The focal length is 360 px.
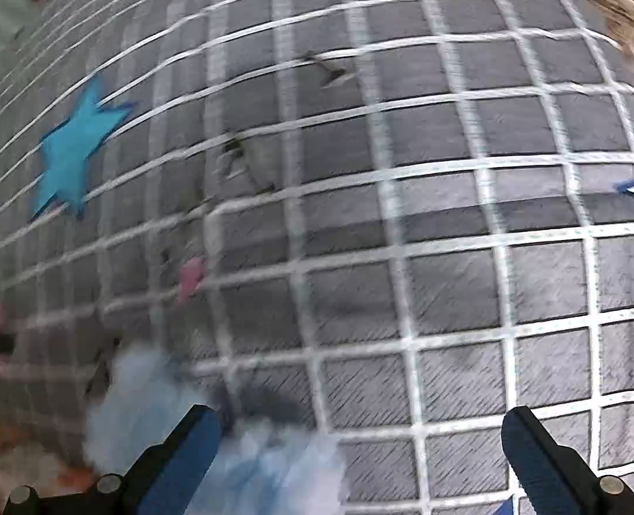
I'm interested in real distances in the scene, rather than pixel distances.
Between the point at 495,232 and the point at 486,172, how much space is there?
2.6 cm

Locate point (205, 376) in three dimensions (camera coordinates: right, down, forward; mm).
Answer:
(-54, 54, 157)

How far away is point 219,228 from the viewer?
16.2cm

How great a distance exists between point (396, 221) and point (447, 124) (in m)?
0.049

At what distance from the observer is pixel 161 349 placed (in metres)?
0.165

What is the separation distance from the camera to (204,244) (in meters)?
0.163

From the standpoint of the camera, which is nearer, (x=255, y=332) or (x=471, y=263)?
(x=471, y=263)

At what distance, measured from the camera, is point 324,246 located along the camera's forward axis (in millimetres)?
148

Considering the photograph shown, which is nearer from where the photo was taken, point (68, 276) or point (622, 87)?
point (622, 87)

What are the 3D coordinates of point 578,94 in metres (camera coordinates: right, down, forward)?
(0.118, -0.083, 0.123)

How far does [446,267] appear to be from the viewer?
0.439ft

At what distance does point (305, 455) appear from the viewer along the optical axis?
14.0 centimetres

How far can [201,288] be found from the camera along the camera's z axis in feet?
0.530

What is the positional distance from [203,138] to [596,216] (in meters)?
0.188

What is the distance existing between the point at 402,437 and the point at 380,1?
216 mm

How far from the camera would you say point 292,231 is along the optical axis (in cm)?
15.2
